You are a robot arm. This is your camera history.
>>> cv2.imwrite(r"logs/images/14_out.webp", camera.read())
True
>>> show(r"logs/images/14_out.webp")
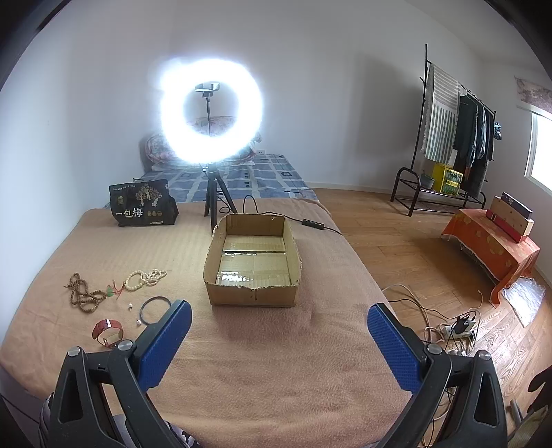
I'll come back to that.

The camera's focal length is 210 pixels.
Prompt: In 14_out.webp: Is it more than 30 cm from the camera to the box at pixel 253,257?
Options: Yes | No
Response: Yes

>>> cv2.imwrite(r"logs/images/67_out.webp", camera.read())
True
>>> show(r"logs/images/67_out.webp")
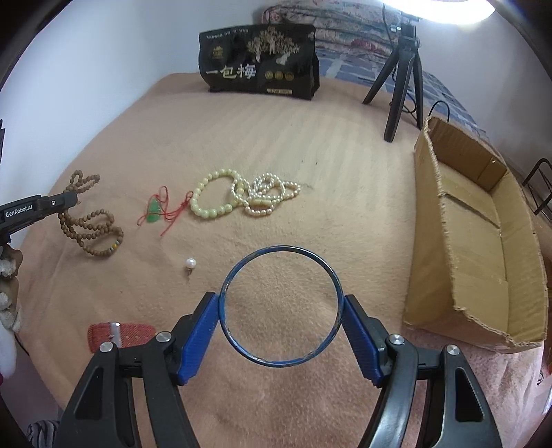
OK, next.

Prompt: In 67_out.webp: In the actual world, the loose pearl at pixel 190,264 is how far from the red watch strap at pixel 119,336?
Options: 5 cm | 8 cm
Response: 8 cm

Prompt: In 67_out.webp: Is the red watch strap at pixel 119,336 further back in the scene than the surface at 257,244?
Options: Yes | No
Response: No

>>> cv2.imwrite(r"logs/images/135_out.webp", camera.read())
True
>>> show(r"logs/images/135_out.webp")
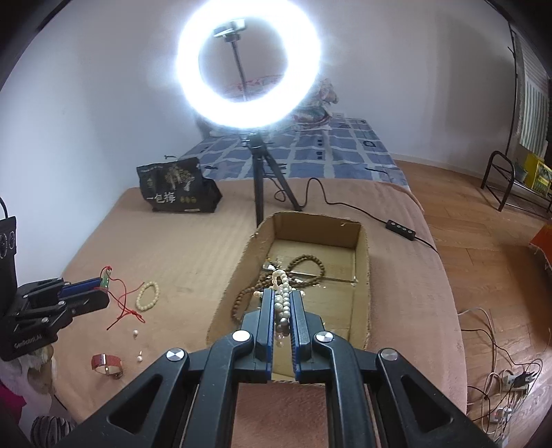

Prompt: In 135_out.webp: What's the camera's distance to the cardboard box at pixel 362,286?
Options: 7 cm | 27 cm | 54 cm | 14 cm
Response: 27 cm

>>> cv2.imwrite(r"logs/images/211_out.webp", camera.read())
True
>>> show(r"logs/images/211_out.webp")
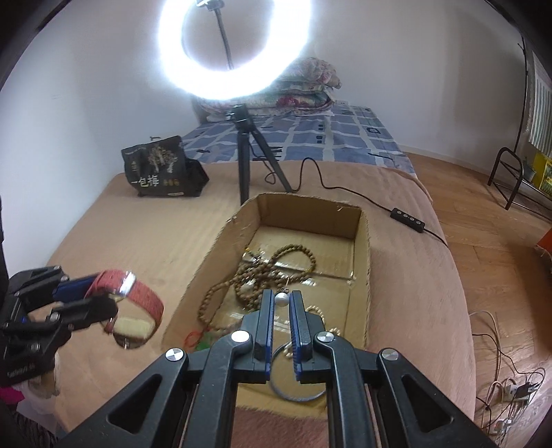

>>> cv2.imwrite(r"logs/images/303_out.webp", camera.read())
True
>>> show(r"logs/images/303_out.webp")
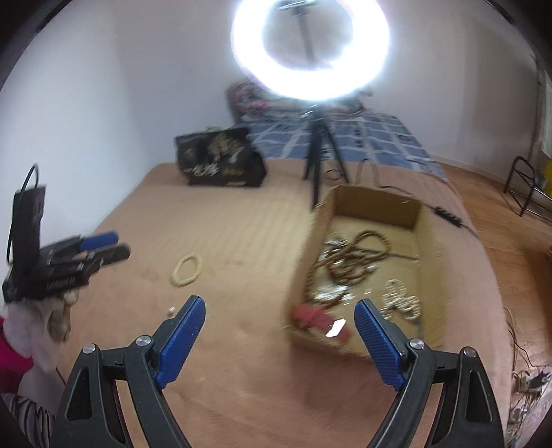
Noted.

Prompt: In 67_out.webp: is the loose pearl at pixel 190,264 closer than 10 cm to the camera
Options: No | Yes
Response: No

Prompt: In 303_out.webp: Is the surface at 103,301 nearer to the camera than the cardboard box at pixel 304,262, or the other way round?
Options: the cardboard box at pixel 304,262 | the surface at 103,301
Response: the cardboard box at pixel 304,262

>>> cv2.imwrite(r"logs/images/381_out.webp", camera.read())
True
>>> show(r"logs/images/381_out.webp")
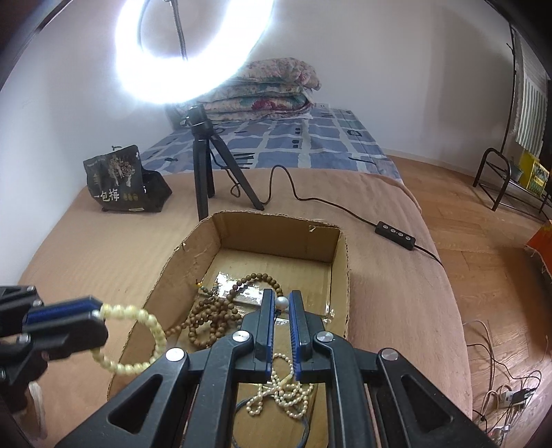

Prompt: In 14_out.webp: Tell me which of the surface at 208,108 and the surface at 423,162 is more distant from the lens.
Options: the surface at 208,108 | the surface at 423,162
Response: the surface at 423,162

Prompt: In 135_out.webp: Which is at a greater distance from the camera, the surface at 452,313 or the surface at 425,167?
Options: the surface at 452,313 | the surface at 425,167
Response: the surface at 425,167

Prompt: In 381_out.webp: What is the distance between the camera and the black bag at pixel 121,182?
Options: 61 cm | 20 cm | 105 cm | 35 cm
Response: 35 cm

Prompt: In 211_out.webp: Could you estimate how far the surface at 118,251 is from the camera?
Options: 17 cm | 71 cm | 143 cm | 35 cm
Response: 35 cm

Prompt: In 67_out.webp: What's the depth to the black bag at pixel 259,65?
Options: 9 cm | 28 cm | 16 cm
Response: 28 cm

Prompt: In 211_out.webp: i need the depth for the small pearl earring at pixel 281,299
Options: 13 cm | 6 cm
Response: 13 cm

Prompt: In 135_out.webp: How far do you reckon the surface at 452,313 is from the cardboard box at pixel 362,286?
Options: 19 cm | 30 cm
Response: 19 cm

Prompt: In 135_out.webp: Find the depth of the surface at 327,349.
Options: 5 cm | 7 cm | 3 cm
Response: 7 cm

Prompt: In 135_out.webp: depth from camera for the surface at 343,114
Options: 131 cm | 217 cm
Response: 131 cm

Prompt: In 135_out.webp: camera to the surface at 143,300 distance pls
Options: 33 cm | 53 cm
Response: 33 cm

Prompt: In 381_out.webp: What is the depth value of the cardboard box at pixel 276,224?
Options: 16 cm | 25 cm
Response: 25 cm

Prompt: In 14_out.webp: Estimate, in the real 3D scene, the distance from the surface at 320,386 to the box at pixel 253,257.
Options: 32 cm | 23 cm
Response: 32 cm

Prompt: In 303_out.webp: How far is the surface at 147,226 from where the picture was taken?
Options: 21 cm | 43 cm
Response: 43 cm

